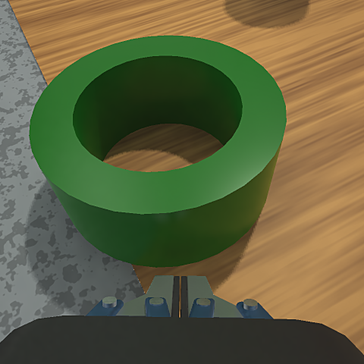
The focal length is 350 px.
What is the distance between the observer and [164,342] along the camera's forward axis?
6.2 centimetres

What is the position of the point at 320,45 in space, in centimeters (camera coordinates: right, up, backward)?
(10.4, 10.2, -25.9)

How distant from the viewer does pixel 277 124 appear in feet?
0.478

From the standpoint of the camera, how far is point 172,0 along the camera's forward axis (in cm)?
31.0

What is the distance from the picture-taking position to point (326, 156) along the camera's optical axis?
19.6 centimetres

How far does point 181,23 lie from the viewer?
28.6cm

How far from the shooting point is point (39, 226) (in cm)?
18.0

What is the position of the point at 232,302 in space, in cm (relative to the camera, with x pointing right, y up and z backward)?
(2.2, -5.2, -15.0)

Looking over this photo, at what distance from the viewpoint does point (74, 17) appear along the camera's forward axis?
0.299 metres

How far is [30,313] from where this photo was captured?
6.04 inches

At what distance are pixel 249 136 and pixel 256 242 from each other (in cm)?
5.4

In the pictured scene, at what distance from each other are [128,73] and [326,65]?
0.483 ft

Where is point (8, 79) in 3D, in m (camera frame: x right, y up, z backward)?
(-0.127, 0.075, -0.255)

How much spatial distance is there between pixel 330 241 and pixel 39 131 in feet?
0.466

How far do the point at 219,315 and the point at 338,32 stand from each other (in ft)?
0.816

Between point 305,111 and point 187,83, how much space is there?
0.080 metres

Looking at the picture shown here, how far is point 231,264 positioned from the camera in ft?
0.527
